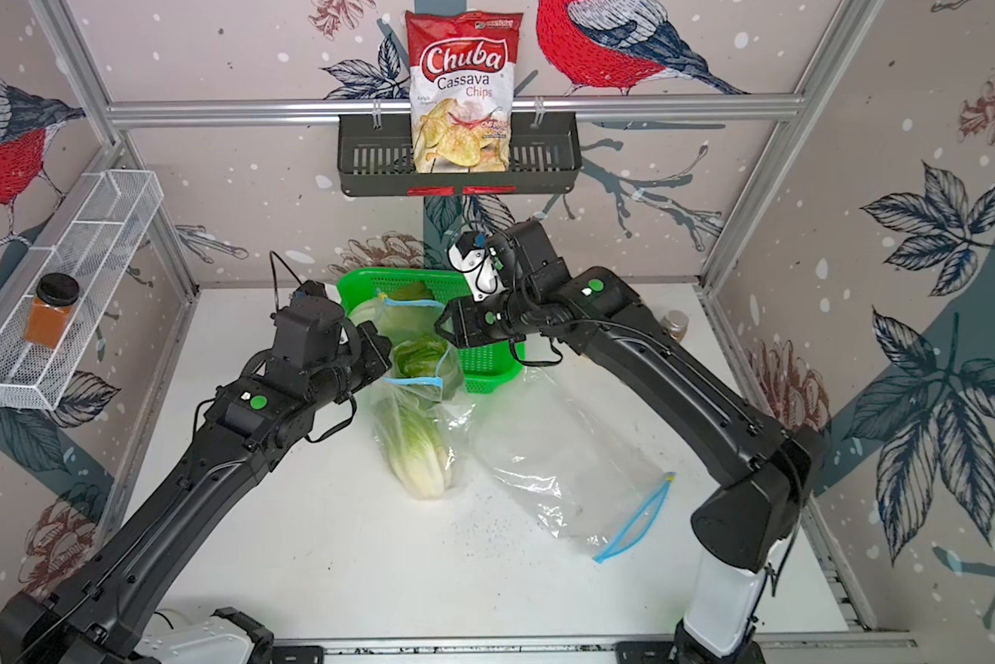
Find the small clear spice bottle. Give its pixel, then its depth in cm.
(676, 323), 101.6 cm
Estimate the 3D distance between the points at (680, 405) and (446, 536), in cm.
50.2
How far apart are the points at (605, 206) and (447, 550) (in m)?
0.765
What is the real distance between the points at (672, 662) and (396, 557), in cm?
40.6
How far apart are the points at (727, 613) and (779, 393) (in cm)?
62.7
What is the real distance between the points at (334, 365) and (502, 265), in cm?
21.5
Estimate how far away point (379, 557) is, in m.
0.855
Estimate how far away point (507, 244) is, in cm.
59.2
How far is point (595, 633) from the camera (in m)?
0.786
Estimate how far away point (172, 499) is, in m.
0.453
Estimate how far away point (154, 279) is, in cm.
115.0
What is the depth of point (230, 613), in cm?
67.7
